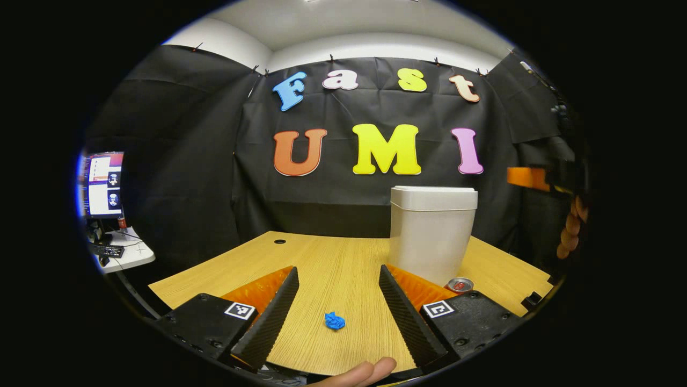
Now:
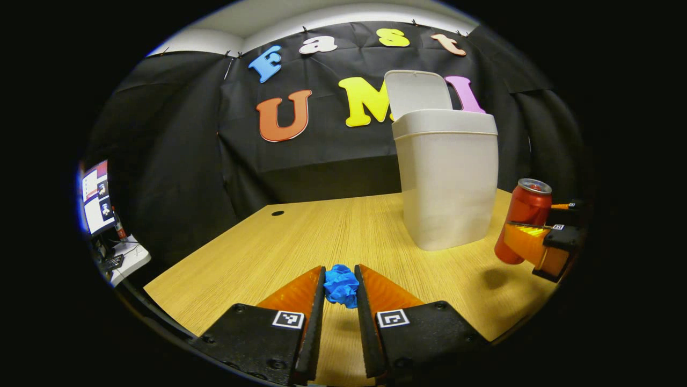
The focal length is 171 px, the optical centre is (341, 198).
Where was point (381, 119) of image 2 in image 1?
[384, 170]
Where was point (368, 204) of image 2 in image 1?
[360, 246]
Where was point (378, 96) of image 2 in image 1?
[386, 147]
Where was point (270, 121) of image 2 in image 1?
[285, 154]
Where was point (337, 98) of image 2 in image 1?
[349, 143]
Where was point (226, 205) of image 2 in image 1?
[231, 223]
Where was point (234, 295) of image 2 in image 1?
hidden
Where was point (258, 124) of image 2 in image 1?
[273, 154]
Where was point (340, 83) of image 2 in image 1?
[354, 128]
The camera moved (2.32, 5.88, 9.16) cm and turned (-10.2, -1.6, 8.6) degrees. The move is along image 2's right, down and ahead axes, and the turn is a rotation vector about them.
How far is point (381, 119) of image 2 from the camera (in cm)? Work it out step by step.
Same point in image 1: (384, 170)
Lens distortion: too large to triangulate
Estimated depth ≈ 64.9 cm
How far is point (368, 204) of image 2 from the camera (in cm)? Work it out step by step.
Same point in image 1: (360, 246)
Lens distortion: too large to triangulate
Estimated depth ≈ 60.3 cm
